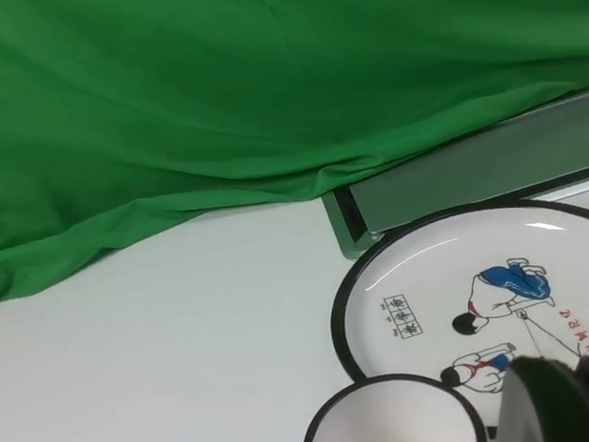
Query: How far apart are the spot at (432, 412) and the spot at (279, 117) in real space, point to point?
1) 33.1cm
2) 10.3cm
3) 22.4cm
4) 15.2cm
Result: 1
Query: What's the distance from my viewpoint to the spot at (432, 412)?
1) 37.5cm
2) 59.0cm
Result: 1
Query: Taking depth into account, what's the distance between the spot at (102, 237) and the spot at (418, 90)?
1) 28.1cm
2) 14.0cm
3) 56.4cm
Result: 1
Query: Calculate the distance from the spot at (584, 214) to the spot at (337, 423).
1) 34.7cm
2) 23.8cm
Result: 2
